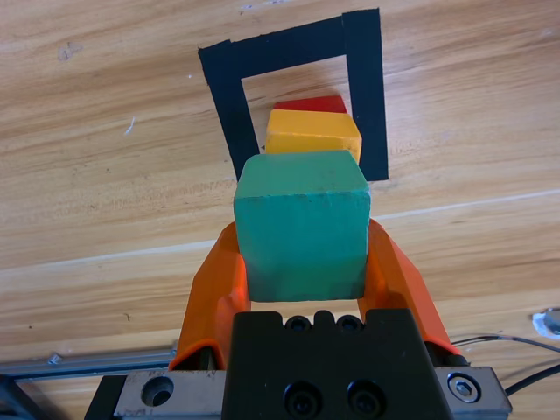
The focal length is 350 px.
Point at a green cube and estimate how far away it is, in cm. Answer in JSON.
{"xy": [301, 222], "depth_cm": 10.3}
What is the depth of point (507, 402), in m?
0.063
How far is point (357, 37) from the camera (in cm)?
19.0
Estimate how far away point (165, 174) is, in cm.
24.0
